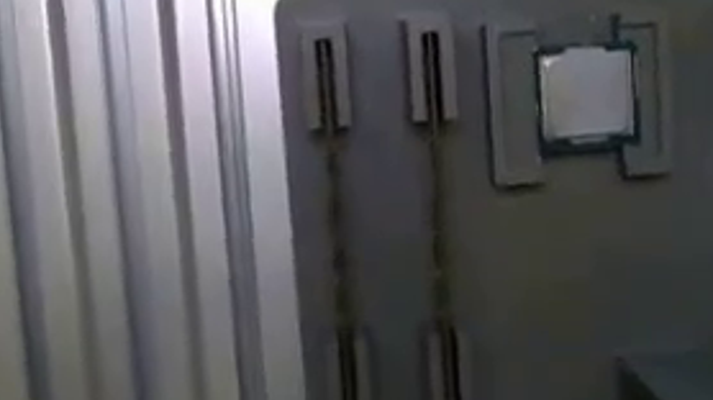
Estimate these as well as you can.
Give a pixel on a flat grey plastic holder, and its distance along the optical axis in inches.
(601,285), 14.6 inches

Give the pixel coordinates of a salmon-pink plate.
no salmon-pink plate in view

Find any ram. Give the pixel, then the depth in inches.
(337,219), 14.3 inches

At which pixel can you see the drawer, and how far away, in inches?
drawer not visible

